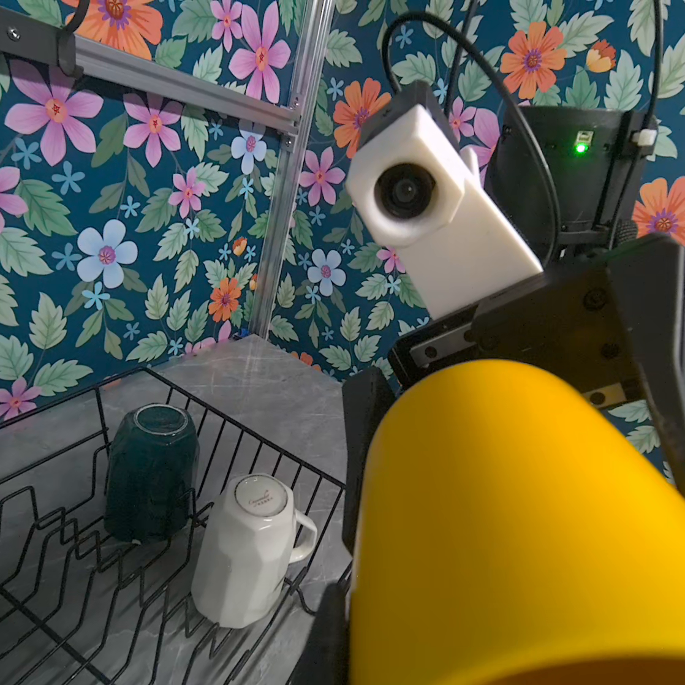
> Please tell me the depth of the green mug located at 150,469 as seen from the camera.
37.9 centimetres
> Please tell me the depth of the white mug located at 247,552 as seen from the camera.
33.7 centimetres
> Please tell me the depth of the corner post as seen from the camera.
82.6 centimetres
> Determine whether the white mug located at 247,552 is wider than 4 centimetres. True or false?
True
> Tell me the actual length of the green mug located at 150,469.
13.1 centimetres
